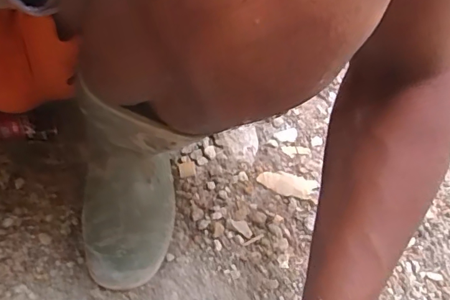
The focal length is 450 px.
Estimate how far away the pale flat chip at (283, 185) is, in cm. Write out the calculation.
Edge pixels: (257, 176), (317, 192)
Physical size ≈ 7.8 cm
Size in the image = √((317 - 257)² + (192 - 176)²) = 62 px
Distance = focal length · physical size / size in the image = 450 · 7.8 / 62 = 56.6 cm
